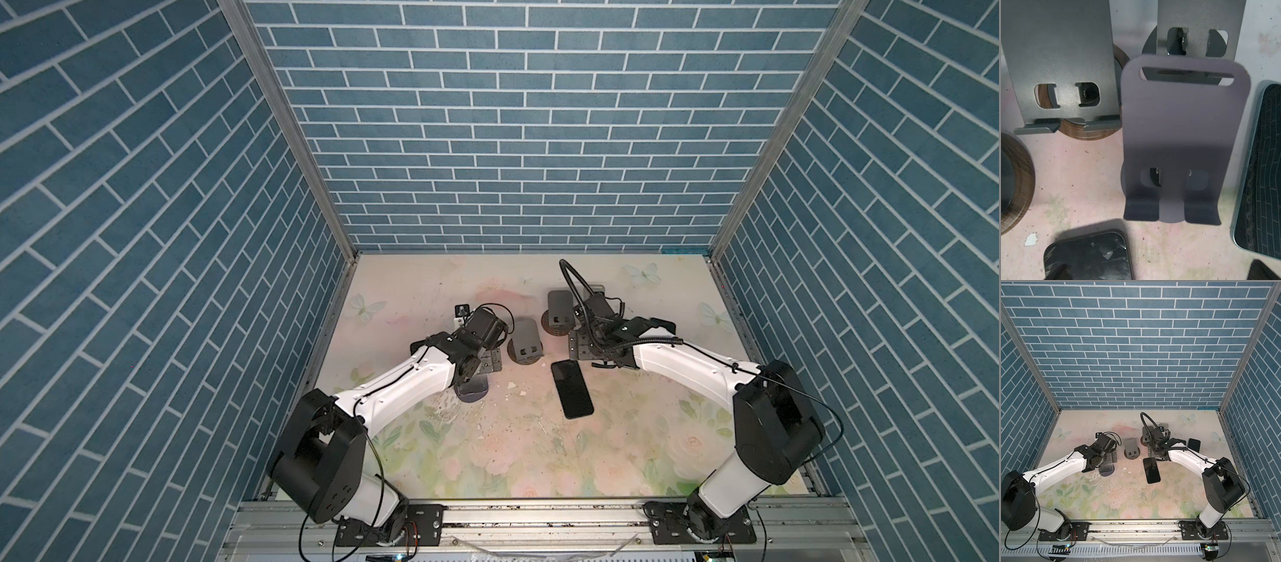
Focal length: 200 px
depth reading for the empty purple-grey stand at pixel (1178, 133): 0.102 m
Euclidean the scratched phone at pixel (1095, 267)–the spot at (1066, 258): 0.026 m
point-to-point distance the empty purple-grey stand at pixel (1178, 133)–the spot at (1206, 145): 0.016 m
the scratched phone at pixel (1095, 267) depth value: 0.163 m
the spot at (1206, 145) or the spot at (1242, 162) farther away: The spot at (1242, 162)
